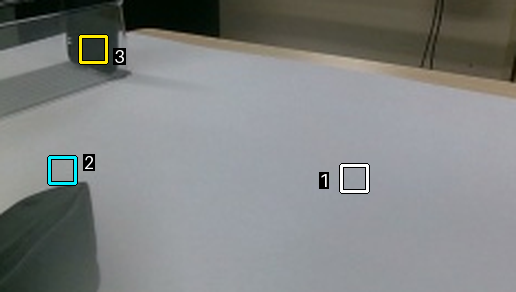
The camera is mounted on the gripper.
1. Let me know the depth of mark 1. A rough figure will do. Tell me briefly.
Depth: 29 cm.
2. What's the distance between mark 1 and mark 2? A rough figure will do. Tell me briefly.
roughly 19 cm
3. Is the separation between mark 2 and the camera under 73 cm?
Yes
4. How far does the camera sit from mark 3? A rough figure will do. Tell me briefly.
Roughly 45 cm from the viewpoint.
